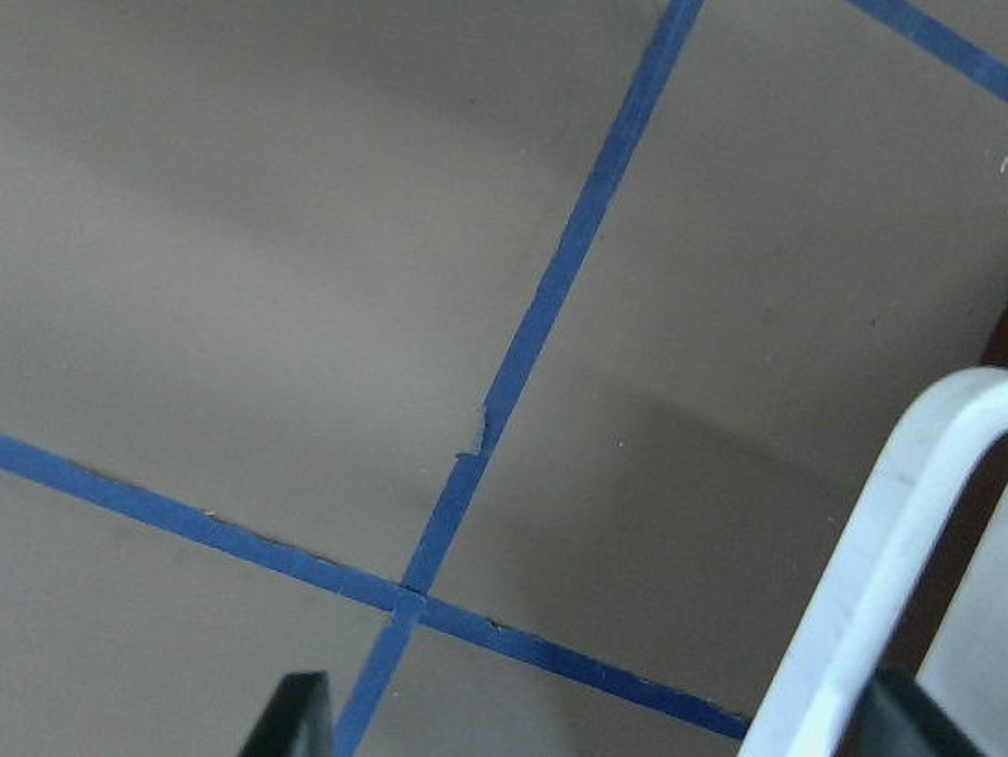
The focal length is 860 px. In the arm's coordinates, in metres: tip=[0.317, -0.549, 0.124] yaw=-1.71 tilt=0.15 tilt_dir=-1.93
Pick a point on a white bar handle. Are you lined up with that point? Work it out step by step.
White bar handle: pixel (886, 558)
Going straight down, the gripper lands at: (502, 502)
Gap right in the picture: about 0.051 m
Gap up in the picture: about 0.025 m (measured in the arm's xy plane; from this camera angle, the point appears below the landing spot)
Picture right, in the arm's axes = (cos(yaw), sin(yaw)) = (cos(-1.71), sin(-1.71)) = (-0.139, -0.990)
Picture up, in the arm's axes = (-sin(yaw), cos(yaw)) = (0.990, -0.139)
Move = gap right * picture right + gap up * picture up = 0.051 * (-0.139, -0.990) + 0.025 * (0.990, -0.139) = (0.018, -0.054) m
Goal = tip + move = (0.317, -0.549) + (0.018, -0.054) = (0.335, -0.603) m
Length of the move = sqrt(0.018^2 + (-0.054)^2) = 0.057 m
Lined up (within 0.02 m)? 0.057 >= 0.02, so no
